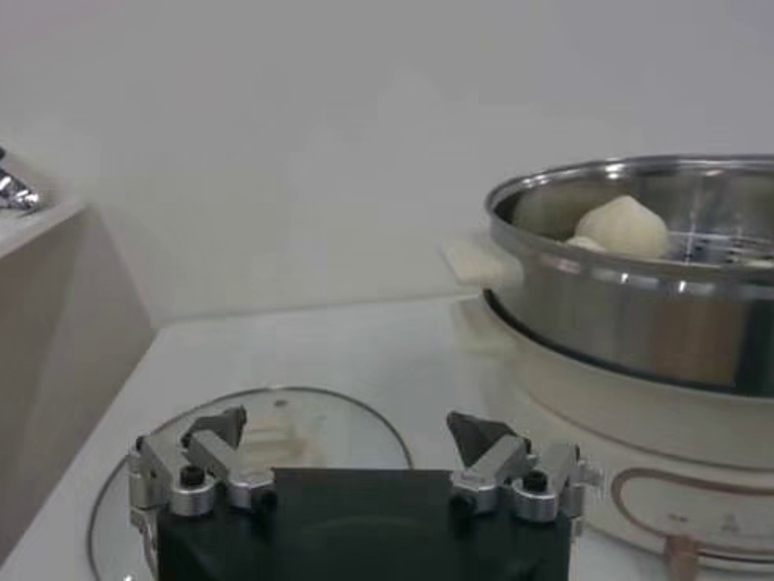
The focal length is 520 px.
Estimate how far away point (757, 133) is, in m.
0.649
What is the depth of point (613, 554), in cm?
36.1
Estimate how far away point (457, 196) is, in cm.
71.3
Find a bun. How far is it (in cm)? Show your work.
Location: (623, 226)
Endpoints: (582, 217), (668, 233)
Span in the image = sqrt((668 - 582)^2 + (233 - 217)^2) = 87 px
Real span: about 7.3 cm
Distance = focal length * real span / span in the image = 520 * 7.3 / 87 = 43.6 cm
